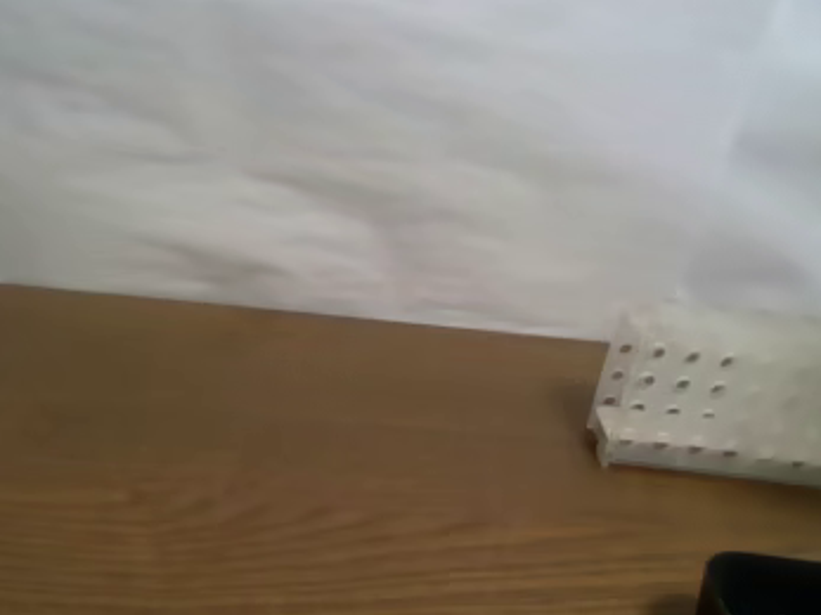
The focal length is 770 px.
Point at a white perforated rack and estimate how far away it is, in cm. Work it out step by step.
Location: (765, 396)
Opposite edges: (756, 478), (775, 316)
Size in the image = sqrt((775 - 756)^2 + (478 - 316)^2) = 163 px
Physical size ≈ 10.3 cm
Depth = focal length * physical size / size in the image = 770 * 10.3 / 163 = 48.7 cm
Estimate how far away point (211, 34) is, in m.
0.530
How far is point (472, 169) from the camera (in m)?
0.578
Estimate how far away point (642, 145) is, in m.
0.568
